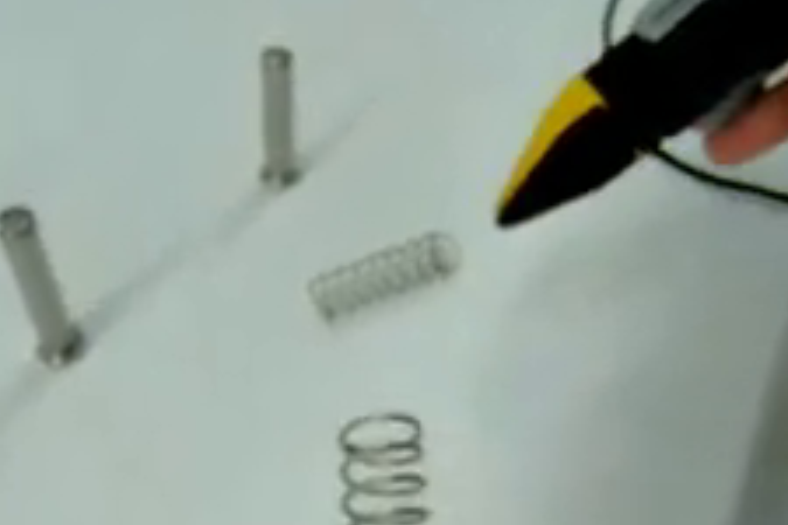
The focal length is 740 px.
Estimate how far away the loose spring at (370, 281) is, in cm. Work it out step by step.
Actual span ≈ 5.5 cm
Endpoints: (315, 303), (458, 246)
Span in pixels = √((458 - 315)² + (303 - 246)²) = 154 px
Depth = focal length · actual span / span in pixels = 740 · 5.5 / 154 = 26.4 cm
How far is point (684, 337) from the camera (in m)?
0.253
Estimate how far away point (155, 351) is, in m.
0.235
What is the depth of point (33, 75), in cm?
35.1
